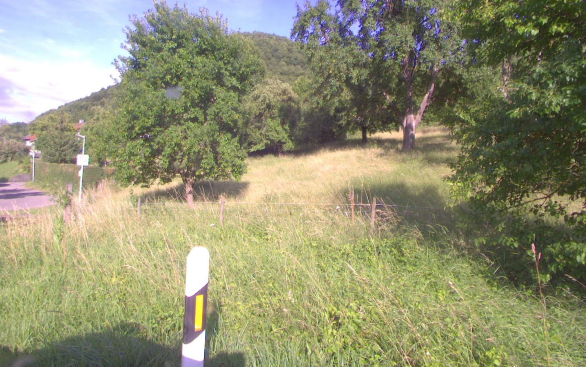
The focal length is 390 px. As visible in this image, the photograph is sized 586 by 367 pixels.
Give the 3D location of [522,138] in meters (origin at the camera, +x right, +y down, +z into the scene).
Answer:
(2.84, -0.55, 4.99)

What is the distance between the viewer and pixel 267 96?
35.0 meters

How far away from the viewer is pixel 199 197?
59.2ft

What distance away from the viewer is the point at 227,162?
13555 millimetres

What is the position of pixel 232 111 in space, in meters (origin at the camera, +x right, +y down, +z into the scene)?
(-2.17, -2.48, 13.57)

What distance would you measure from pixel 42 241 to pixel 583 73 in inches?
309

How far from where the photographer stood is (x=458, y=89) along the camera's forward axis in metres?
31.6

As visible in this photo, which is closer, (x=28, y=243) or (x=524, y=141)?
(x=524, y=141)

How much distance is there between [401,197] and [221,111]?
273 inches

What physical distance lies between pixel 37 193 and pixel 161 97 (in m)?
26.8

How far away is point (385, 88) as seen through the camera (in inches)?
1091

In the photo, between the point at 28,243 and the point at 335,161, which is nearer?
the point at 28,243

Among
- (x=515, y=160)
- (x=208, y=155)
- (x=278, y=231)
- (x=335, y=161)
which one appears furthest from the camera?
(x=335, y=161)

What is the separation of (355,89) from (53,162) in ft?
123

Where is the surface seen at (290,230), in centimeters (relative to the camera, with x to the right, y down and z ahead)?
(-6, 85, 743)

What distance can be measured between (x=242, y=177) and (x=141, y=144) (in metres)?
3.69

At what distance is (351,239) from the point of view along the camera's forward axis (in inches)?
293

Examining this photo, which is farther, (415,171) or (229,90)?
(415,171)

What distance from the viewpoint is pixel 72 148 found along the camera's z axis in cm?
4497

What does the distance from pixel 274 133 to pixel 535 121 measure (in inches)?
1216

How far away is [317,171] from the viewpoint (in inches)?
862

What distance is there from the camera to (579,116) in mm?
3650

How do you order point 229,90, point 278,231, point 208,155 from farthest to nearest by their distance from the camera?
point 229,90 > point 208,155 > point 278,231
